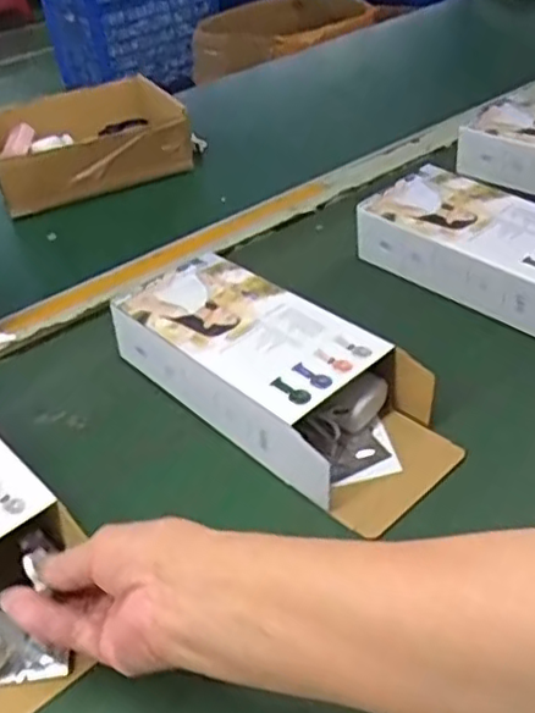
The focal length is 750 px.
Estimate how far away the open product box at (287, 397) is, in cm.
51.3
